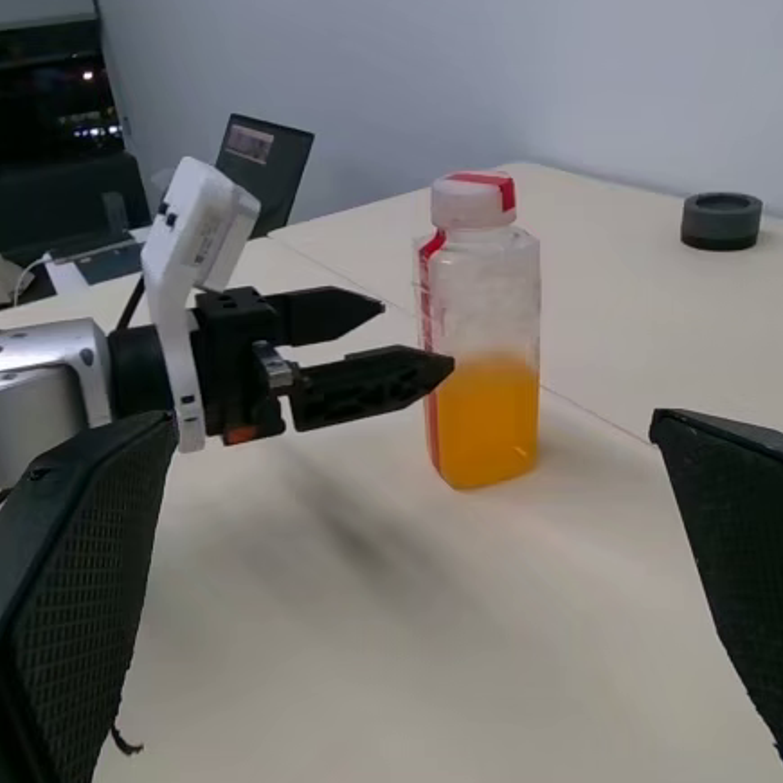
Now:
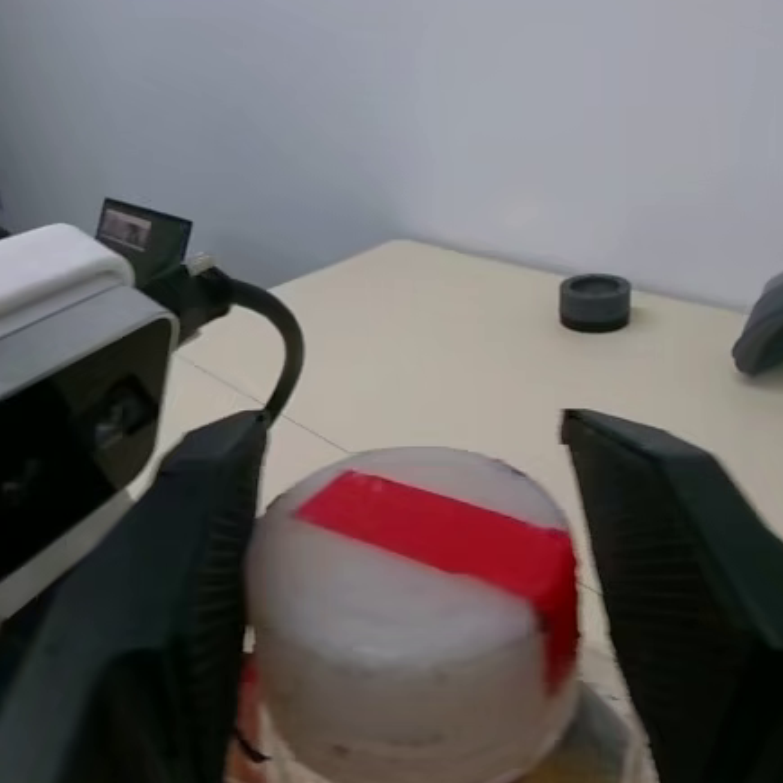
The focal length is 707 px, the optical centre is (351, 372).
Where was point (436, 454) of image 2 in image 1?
moved
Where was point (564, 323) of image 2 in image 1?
[685, 240]
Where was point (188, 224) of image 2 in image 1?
[310, 137]
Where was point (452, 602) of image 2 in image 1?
moved
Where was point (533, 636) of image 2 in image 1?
moved
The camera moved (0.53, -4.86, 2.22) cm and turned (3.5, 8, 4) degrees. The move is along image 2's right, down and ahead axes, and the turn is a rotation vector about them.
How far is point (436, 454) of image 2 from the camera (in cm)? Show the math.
In image 1: it moved, so can't triangulate
Depth by eye: about 9.3 cm
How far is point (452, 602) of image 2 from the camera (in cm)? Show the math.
In image 1: it moved, so can't triangulate
Depth by eye: about 7.5 cm
